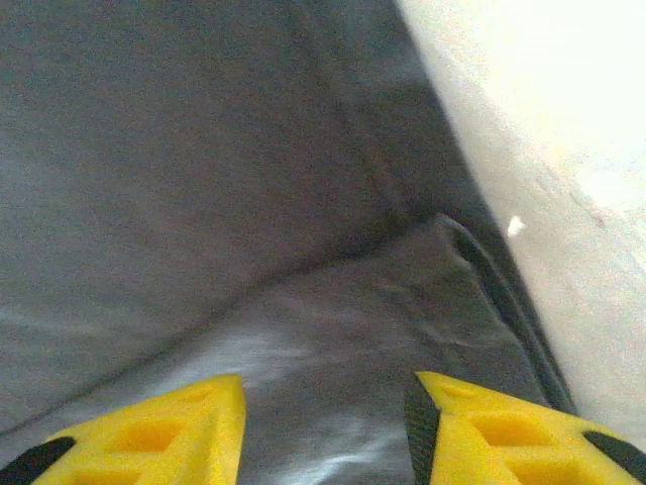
Prompt: How deep is the cloth at (x=252, y=152) relative to the fingertips, in the gripper's pointing direction?
Response: 44 mm

Prompt: For this frame, decide whether the end effector is aligned with the cloth at (x=252, y=152) to within 20 mm. Reply YES or NO.
Response: NO

